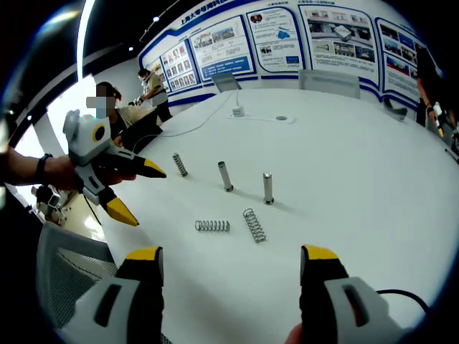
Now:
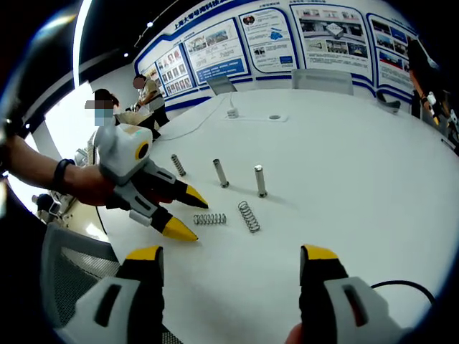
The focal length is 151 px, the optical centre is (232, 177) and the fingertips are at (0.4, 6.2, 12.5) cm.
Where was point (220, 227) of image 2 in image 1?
[223, 235]
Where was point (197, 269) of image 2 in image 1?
[198, 272]
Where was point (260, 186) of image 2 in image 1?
[268, 193]
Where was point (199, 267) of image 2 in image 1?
[200, 271]
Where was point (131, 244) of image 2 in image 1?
[130, 244]
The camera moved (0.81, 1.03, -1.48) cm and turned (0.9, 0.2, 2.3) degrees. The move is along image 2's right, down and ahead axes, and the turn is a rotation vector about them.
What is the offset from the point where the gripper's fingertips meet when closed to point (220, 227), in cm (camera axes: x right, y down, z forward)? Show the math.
Same point in image 1: (223, 235)
Lens distortion: too large to triangulate
Estimated depth ~ 22.0 cm
Right of the camera ~ -1.8 cm
Down from the camera ~ 7.6 cm
From the fingertips = (right, down, depth) - fingertips = (-1.8, 7.6, 22.0) - (0.4, 6.2, 12.5) = (-2.2, 1.4, 9.5) cm
Would closing now pinch that exact spot? no
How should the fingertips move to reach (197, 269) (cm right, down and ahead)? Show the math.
Same point in image 1: (198, 272)
Lens distortion: too large to triangulate
Estimated depth ~ 17.4 cm
Right of the camera ~ -4.7 cm
Down from the camera ~ 12.5 cm
From the fingertips = (right, down, depth) - fingertips = (-4.7, 12.5, 17.4) - (0.4, 6.2, 12.5) = (-5.1, 6.3, 4.9) cm
Would closing now pinch that exact spot? no
